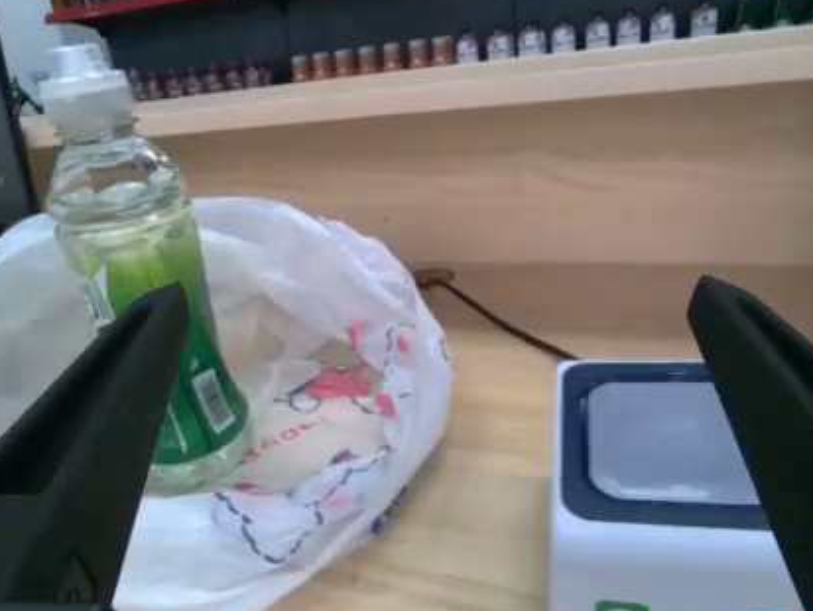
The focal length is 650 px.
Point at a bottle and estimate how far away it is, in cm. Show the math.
Position in the image: (117, 200)
Edge pixels: (59, 47), (219, 475)
Span in the image = sqrt((219 - 59)^2 + (475 - 47)^2) = 457 px
True span ≈ 23.1 cm
Depth = focal length * true span / span in the image = 650 * 23.1 / 457 = 32.9 cm
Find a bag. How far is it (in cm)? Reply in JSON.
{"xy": [331, 336], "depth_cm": 45.7}
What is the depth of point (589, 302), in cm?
50.3
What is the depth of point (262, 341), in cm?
48.9
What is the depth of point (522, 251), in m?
0.59
